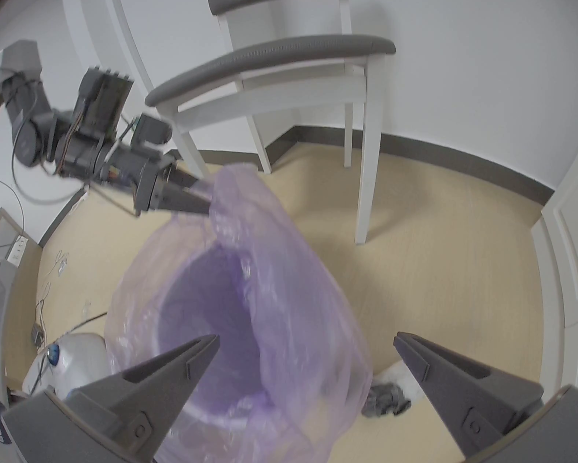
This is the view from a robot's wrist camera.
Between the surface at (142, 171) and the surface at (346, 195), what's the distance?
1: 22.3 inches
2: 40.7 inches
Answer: 1
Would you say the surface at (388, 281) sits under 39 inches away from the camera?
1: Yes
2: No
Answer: 1
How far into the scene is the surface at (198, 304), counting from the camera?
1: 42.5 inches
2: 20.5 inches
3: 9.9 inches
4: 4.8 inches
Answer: 3
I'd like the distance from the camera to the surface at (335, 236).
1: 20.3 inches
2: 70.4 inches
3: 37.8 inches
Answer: 1
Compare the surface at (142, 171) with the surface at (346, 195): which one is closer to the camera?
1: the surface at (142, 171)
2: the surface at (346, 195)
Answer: 1
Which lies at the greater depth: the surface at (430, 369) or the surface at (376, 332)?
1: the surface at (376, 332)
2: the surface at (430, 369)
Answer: 1
